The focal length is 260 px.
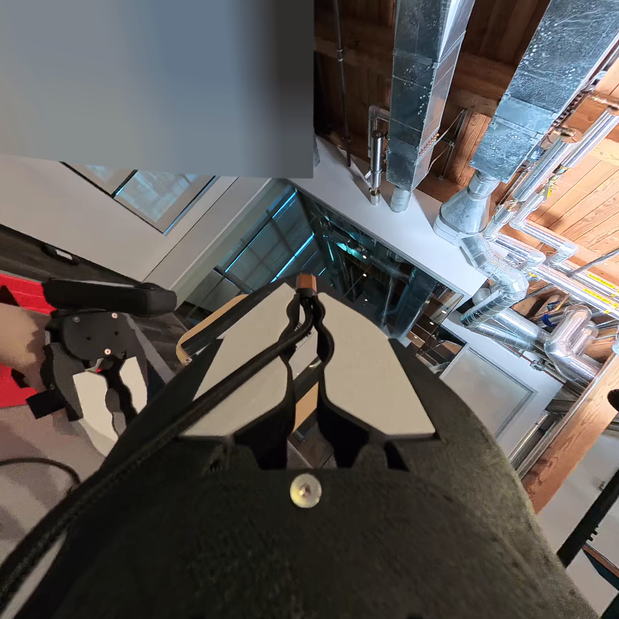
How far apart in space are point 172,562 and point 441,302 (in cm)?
497.2

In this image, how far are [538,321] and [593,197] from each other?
1598 mm

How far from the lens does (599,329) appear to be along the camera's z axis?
109.67 inches

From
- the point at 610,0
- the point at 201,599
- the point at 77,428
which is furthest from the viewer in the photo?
the point at 610,0

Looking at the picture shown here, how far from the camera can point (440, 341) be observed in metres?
4.18

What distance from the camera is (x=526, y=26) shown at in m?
1.67

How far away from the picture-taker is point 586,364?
2482 millimetres

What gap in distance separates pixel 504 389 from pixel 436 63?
12.472ft

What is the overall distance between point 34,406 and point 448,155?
351.7cm

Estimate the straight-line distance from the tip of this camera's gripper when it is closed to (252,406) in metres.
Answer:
0.08

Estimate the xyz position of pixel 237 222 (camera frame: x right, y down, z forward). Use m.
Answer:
(-1.040, -1.249, 3.733)

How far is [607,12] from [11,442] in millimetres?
2224

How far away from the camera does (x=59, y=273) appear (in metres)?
2.28

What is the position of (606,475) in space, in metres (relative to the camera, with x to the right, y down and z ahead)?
(4.065, 2.267, 3.550)

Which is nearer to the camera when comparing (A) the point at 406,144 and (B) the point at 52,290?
(B) the point at 52,290

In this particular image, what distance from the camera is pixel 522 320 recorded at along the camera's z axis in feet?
9.87

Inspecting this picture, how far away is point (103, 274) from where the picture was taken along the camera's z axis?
2.95 metres

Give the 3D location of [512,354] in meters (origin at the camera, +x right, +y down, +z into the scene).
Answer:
(2.805, 0.617, 3.589)

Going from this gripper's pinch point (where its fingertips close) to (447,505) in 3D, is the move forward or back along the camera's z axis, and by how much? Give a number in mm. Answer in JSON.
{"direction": "back", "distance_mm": 97}

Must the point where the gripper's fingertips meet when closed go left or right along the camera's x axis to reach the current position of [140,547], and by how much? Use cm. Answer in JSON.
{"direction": "left", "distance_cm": 2.7}

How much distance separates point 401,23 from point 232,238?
2894mm

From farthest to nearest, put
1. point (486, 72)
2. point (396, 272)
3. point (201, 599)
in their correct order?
point (396, 272) > point (486, 72) > point (201, 599)

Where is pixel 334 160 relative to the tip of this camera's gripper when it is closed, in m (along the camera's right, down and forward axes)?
(0.336, -1.993, 3.330)

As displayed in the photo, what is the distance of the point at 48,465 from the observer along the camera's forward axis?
0.36 meters

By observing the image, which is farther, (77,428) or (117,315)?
(117,315)

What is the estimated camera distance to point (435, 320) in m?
3.87

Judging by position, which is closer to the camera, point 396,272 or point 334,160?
point 334,160
